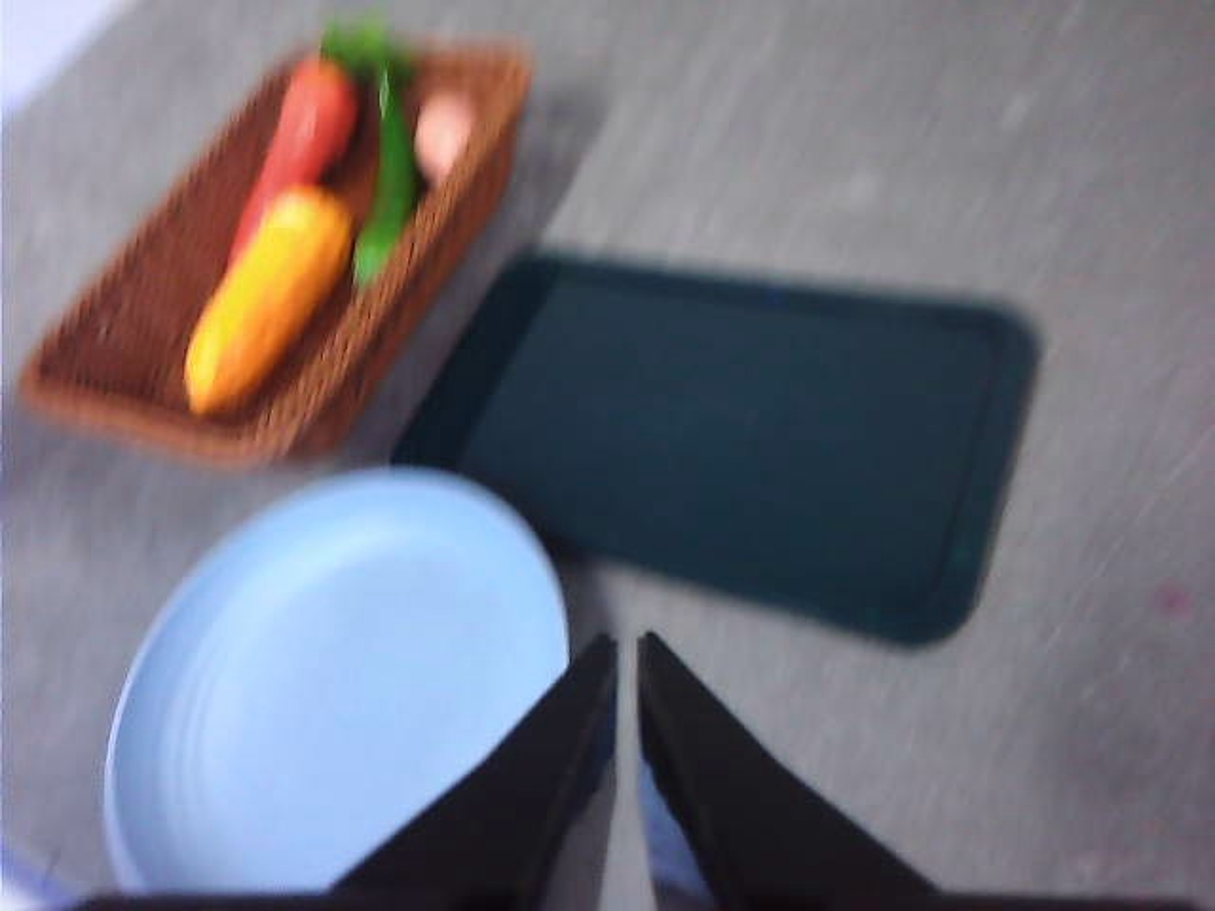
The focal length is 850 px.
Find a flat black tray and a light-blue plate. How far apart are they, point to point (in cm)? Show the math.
Flat black tray: at (743, 439), depth ≈ 37.5 cm
Light-blue plate: at (335, 674), depth ≈ 37.0 cm
Offset across the image ≈ 20.4 cm
Depth offset = 37.5 - 37.0 = 0.5 cm
Straight-line distance = sqrt(offset across the image^2 + depth offset^2) = sqrt(20.4^2 + 0.5^2) = 20.4 cm
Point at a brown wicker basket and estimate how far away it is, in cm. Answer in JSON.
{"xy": [114, 363], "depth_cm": 48.0}
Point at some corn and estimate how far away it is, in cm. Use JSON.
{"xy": [268, 297], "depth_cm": 45.5}
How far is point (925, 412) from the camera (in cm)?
35.9
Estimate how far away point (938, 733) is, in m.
0.30
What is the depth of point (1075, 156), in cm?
41.4
